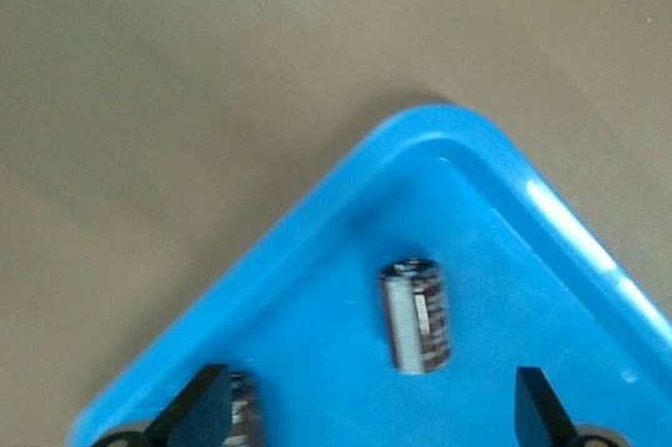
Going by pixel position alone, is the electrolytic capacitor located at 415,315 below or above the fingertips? In the frame, the electrolytic capacitor located at 415,315 is above the fingertips.
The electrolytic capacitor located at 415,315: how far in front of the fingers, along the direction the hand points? 5.5 cm from the fingertips.
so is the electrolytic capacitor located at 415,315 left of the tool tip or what no
